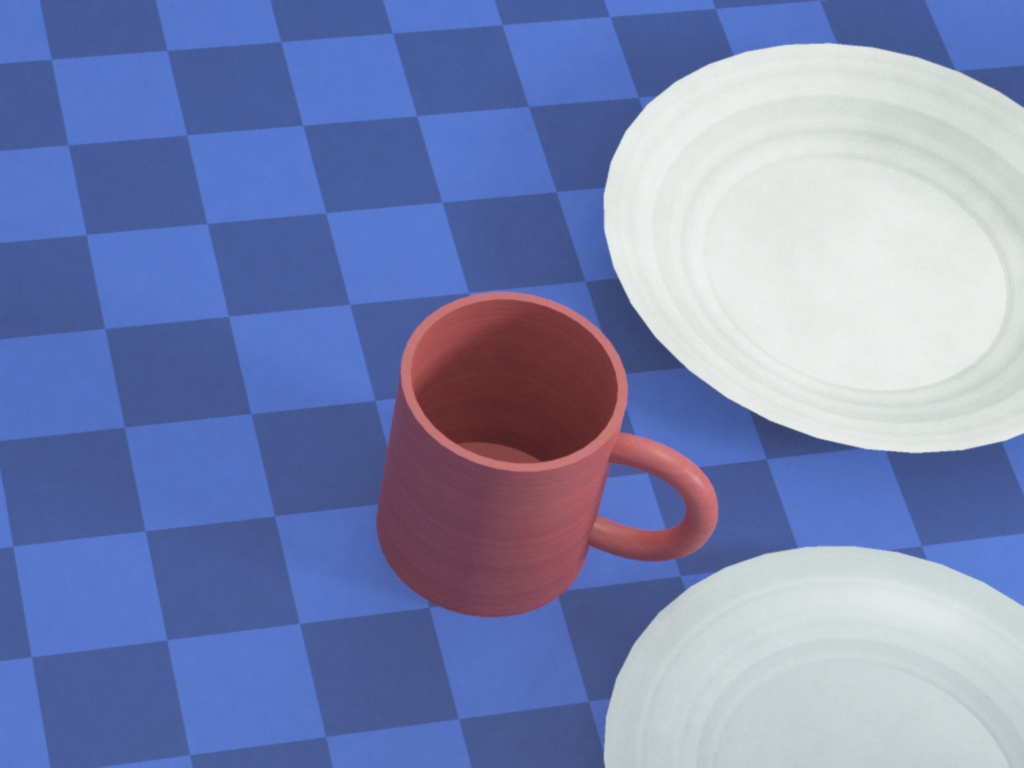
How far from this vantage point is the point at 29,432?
98.0 centimetres

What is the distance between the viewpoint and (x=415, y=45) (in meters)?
1.113

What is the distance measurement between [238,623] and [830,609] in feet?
0.617

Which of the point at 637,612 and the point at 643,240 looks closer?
the point at 637,612

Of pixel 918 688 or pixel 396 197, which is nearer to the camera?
pixel 918 688

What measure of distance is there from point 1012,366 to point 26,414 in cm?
33.6

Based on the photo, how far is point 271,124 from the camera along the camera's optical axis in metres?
1.079

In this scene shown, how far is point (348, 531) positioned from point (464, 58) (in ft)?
0.724

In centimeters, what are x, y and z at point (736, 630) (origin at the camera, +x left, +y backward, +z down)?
(-7.1, -95.4, 7.8)

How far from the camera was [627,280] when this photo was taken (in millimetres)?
1025

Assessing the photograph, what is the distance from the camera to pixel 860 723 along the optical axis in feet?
3.108

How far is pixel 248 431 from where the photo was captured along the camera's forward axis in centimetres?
99.2

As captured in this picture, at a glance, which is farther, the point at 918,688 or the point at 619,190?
the point at 619,190

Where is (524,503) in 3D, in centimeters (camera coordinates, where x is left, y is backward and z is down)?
(-0.4, -91.2, 3.6)

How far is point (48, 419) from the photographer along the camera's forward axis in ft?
3.230

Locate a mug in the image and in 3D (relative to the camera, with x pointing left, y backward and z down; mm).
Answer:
(516, 411), at (-1, -982, 9)

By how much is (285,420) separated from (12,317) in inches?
3.89

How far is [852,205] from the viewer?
1.086 m
